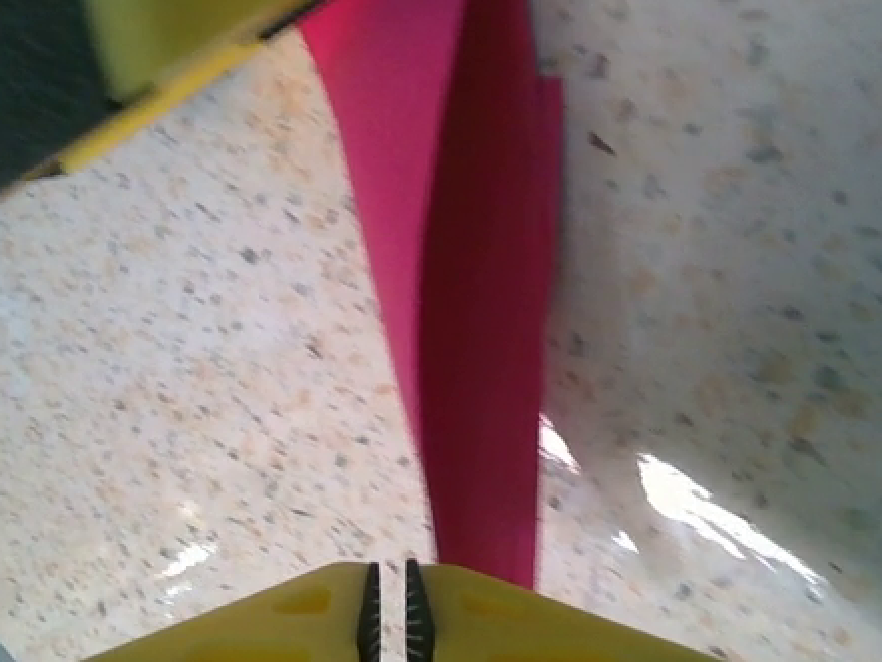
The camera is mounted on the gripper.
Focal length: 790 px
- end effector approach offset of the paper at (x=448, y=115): 5 cm.
